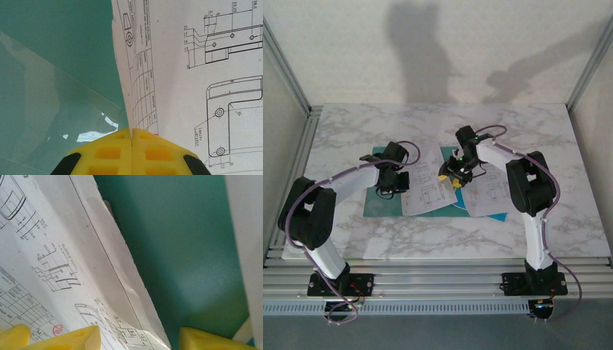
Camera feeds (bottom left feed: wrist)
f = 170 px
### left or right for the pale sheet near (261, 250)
Right, I think.

